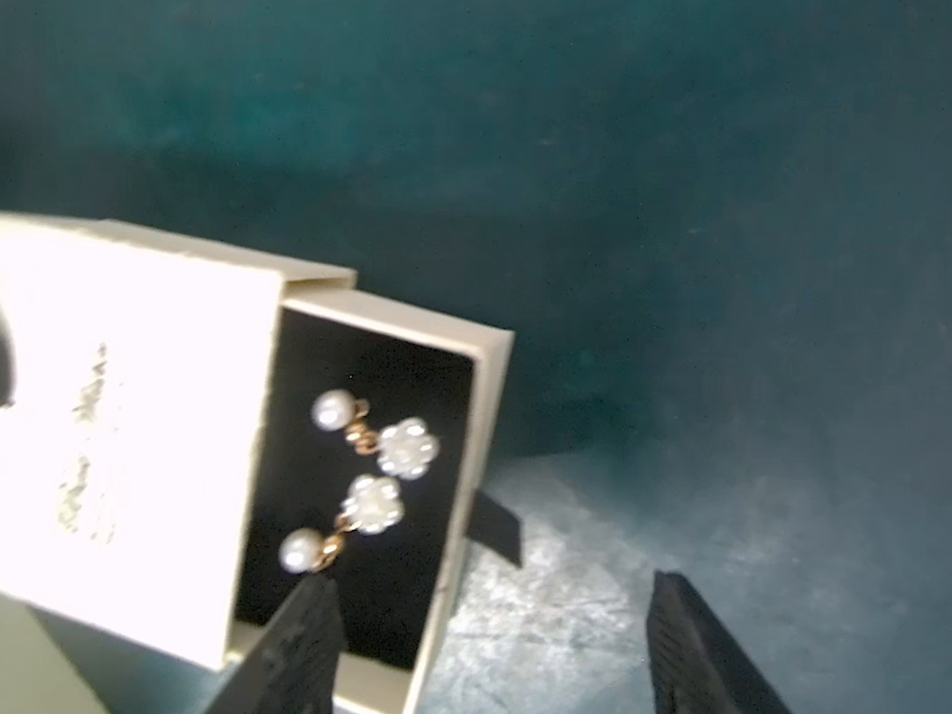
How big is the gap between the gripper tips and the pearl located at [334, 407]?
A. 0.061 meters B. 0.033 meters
A
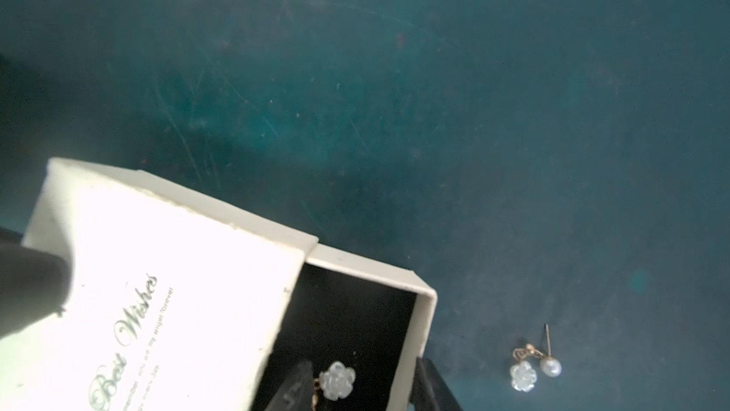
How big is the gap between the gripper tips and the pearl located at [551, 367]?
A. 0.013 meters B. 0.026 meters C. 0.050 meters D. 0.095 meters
D
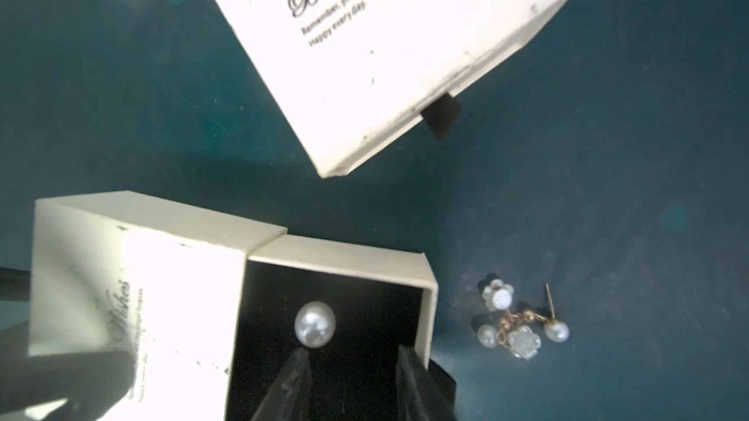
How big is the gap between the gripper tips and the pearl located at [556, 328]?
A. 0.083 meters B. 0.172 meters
A
